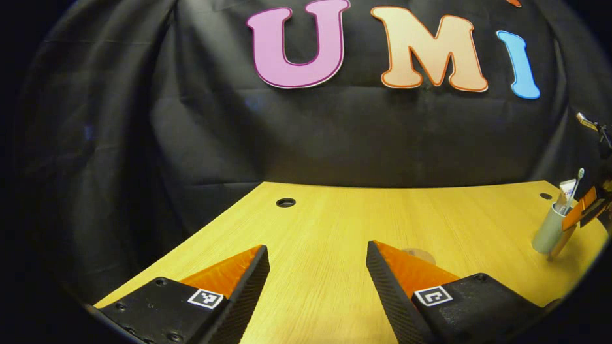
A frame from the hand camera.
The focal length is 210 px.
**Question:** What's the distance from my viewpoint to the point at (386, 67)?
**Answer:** ~46.1 cm

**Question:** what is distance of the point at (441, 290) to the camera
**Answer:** ~6.6 cm

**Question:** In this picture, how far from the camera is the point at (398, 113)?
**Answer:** ~50.5 cm

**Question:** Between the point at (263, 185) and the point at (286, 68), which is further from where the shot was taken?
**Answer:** the point at (263, 185)

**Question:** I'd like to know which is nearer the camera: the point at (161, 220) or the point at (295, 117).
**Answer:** the point at (295, 117)

